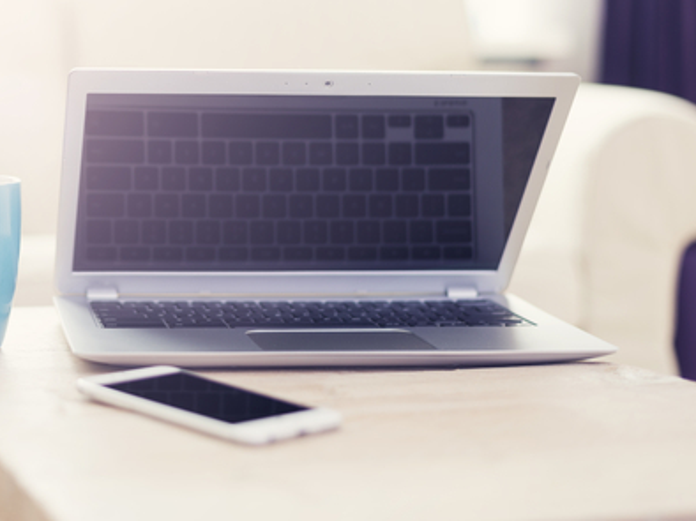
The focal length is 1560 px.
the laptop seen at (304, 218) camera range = 0.993 meters
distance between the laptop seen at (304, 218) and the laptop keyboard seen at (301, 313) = 0.084 meters
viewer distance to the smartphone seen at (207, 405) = 0.761 meters
